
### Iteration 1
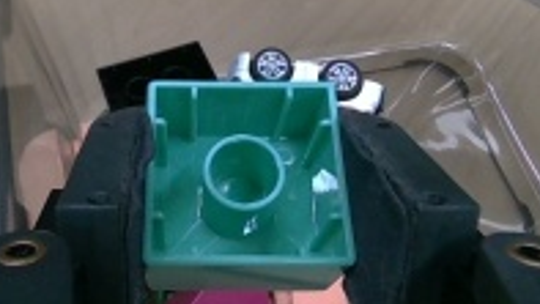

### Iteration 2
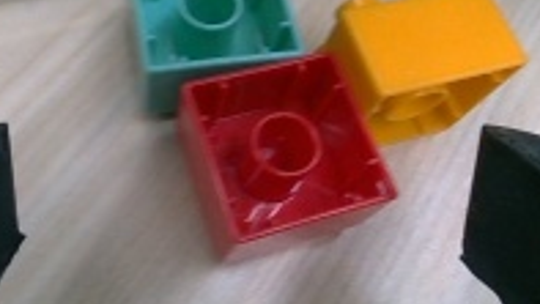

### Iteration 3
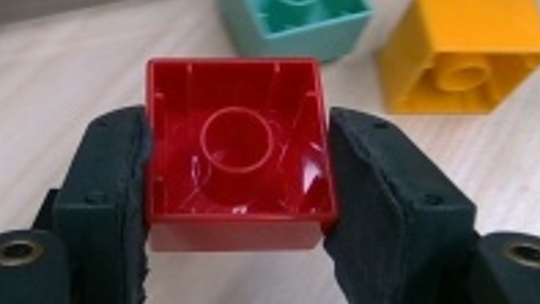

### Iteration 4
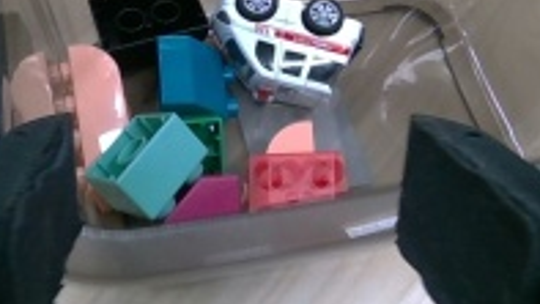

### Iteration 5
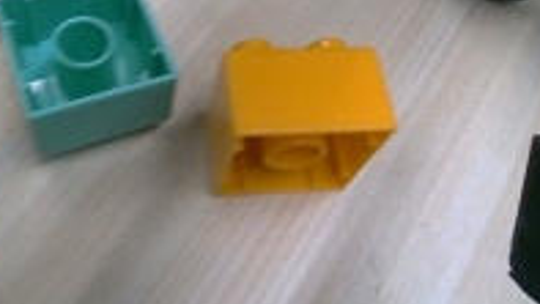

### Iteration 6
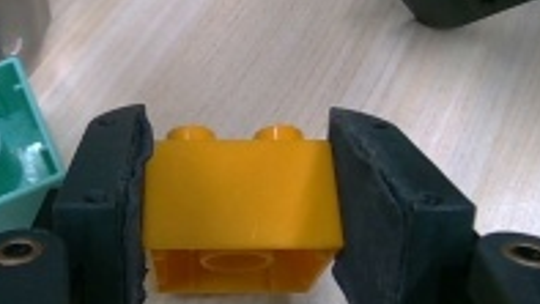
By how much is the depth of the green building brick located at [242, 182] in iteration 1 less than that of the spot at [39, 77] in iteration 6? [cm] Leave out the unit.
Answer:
4.2
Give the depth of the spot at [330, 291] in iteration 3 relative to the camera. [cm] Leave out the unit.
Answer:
15.0
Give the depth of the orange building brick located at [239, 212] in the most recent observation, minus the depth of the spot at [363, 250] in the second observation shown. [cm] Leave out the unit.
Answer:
-4.0
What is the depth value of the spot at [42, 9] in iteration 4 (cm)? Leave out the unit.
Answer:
20.8
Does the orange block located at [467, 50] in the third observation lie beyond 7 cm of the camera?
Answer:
yes
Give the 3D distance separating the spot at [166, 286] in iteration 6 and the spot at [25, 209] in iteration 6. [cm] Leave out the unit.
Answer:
3.0
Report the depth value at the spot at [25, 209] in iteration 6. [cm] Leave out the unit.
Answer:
10.9
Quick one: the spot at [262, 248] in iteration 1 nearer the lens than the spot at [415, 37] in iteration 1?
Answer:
yes
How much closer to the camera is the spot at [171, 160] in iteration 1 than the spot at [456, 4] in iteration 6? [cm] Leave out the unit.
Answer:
4.5
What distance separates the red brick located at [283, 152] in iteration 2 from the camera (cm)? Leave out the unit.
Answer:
11.9
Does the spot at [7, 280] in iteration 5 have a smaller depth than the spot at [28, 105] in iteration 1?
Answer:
yes
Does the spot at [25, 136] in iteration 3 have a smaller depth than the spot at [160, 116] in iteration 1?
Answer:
no
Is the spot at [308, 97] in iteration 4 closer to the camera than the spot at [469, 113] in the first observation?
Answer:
yes
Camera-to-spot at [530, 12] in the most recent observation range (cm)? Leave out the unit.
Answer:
17.3
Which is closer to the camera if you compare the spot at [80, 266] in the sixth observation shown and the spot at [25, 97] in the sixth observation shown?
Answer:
spot at [80, 266] in the sixth observation shown
